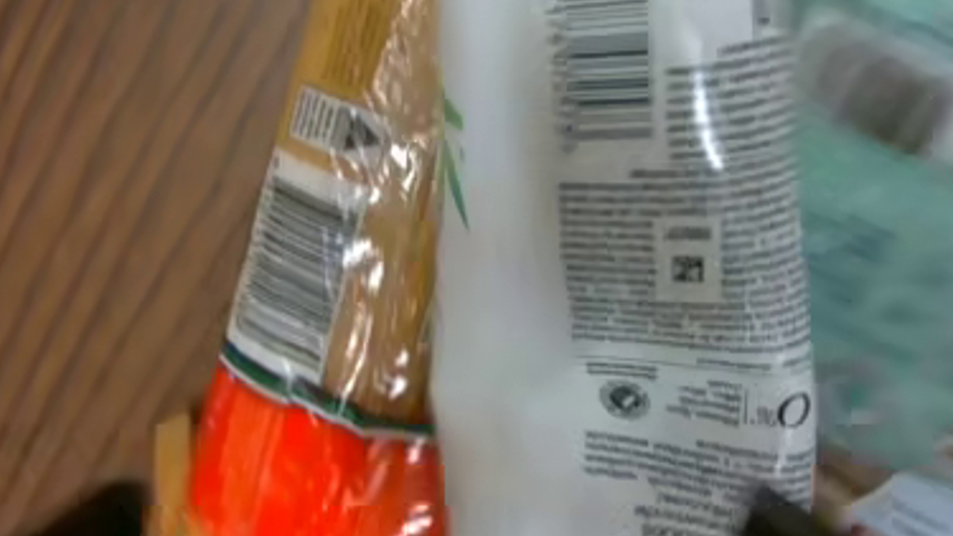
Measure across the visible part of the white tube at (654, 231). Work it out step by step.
Physical span ~ 5.7 cm
Opposite edges: (438, 231), (799, 231)
Span in pixels = 799 - 438 = 361 px
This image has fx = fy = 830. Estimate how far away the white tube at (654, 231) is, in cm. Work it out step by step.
Distance = focal length * physical span / span in pixels = 830 * 5.7 / 361 = 13.1 cm
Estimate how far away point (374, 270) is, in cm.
16.1
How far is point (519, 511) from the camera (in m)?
0.150
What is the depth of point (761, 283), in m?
0.124
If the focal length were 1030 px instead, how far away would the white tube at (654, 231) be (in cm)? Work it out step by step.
Distance = focal length * physical span / span in pixels = 1030 * 5.7 / 361 = 16.3 cm
